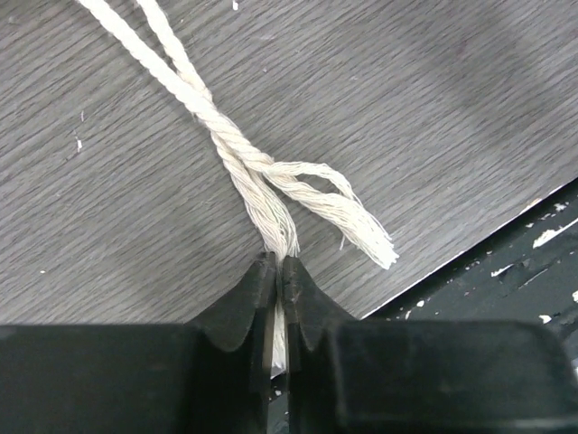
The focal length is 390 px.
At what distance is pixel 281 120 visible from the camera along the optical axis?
0.486ft

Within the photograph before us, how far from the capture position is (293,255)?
0.151 m

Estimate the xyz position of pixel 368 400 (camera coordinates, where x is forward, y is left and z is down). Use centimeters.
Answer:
(3.0, -0.6, 1.4)

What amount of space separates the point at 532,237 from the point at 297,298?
11.4 cm

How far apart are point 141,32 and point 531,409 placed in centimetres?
15.7

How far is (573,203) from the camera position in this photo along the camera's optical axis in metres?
0.159

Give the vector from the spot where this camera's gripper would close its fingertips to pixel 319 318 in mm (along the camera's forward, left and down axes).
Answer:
(-63, -11, 4)

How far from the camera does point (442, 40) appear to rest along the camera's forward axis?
0.150 meters

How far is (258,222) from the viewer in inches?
5.87

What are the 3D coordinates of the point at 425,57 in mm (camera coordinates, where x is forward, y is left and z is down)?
(150, -53, -61)

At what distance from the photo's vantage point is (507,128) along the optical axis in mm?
155

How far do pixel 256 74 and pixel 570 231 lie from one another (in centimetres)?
14.1

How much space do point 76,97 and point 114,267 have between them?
65 millimetres

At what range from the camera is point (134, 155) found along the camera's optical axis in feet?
0.477

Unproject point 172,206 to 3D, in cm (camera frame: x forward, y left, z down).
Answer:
(14.8, 4.4, -0.4)

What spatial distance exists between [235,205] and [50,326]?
116 mm

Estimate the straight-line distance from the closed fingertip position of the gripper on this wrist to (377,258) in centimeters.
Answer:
3.9

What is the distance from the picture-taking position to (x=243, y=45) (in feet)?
0.476

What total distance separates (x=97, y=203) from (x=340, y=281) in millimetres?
98

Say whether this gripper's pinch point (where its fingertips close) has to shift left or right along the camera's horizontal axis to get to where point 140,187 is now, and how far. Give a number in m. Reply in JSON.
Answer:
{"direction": "left", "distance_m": 0.052}

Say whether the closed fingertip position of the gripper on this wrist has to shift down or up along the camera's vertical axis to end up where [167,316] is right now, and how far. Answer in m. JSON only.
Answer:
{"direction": "down", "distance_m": 0.020}

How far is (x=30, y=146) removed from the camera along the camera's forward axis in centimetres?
14.2
